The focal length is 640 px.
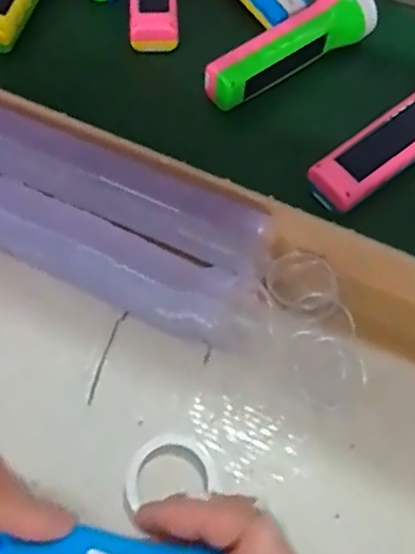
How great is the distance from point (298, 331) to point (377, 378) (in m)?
0.056

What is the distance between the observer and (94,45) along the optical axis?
58.8cm

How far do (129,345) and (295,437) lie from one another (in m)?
0.120

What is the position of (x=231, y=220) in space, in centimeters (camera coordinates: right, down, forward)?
(1.6, -3.8, 42.6)

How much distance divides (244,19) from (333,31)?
0.093 metres

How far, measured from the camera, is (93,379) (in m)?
0.424

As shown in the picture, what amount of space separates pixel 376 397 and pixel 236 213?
14.5 cm

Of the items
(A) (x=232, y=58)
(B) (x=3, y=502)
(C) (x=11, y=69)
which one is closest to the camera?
(B) (x=3, y=502)

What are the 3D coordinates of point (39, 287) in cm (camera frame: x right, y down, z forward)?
(-11.7, 0.7, 44.6)

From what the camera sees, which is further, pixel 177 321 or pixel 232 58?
pixel 232 58

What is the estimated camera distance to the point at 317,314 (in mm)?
436

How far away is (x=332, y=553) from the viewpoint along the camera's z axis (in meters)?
0.391

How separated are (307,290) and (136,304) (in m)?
0.117

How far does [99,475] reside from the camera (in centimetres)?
40.3

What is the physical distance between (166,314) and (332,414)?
0.400ft

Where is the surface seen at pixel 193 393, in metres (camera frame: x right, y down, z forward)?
(-0.009, 0.073, 0.421)

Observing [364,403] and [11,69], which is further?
[11,69]

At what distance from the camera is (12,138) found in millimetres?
445

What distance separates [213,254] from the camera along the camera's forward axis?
421 millimetres

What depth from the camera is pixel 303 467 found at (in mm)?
407

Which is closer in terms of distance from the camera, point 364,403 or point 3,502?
point 3,502

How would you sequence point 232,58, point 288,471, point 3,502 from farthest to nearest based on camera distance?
point 232,58
point 288,471
point 3,502

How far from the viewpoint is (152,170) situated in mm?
436
